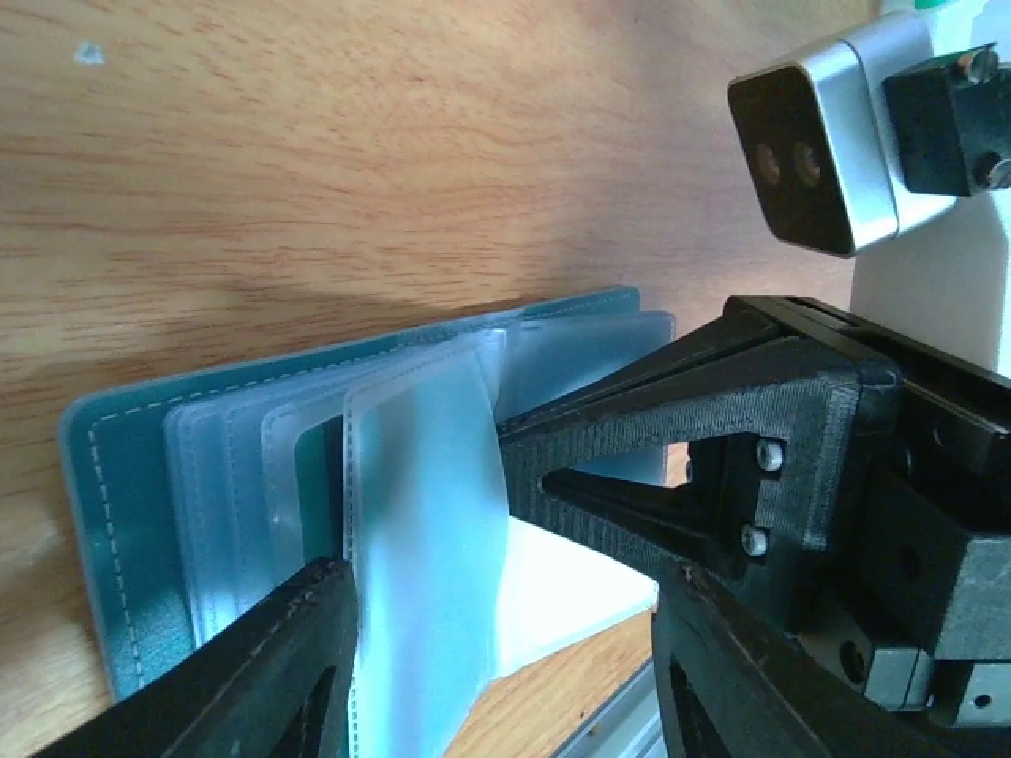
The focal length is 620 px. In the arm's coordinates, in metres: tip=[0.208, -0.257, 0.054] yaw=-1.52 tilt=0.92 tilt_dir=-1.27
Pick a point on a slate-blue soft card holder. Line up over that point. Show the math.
Slate-blue soft card holder: pixel (111, 430)
Spot straight below the gripper: (400, 542)
Offset right in the picture ≈ -0.037 m
Offset up in the picture ≈ 0.026 m
Picture right, in the arm's axes = (cos(yaw), sin(yaw)) = (cos(-1.52), sin(-1.52)) = (0.051, -0.999)
Picture up, in the arm's axes = (-sin(yaw), cos(yaw)) = (0.999, 0.051)
Move = offset right × picture right + offset up × picture up = -0.037 × (0.051, -0.999) + 0.026 × (0.999, 0.051) = (0.024, 0.038) m
Goal = tip + move = (0.208, -0.257) + (0.024, 0.038) = (0.232, -0.219) m
Distance to move = √(0.024² + 0.038²) = 0.045 m
Lined up before moving (within 0.02 m)? 0.045 ≥ 0.02, so no
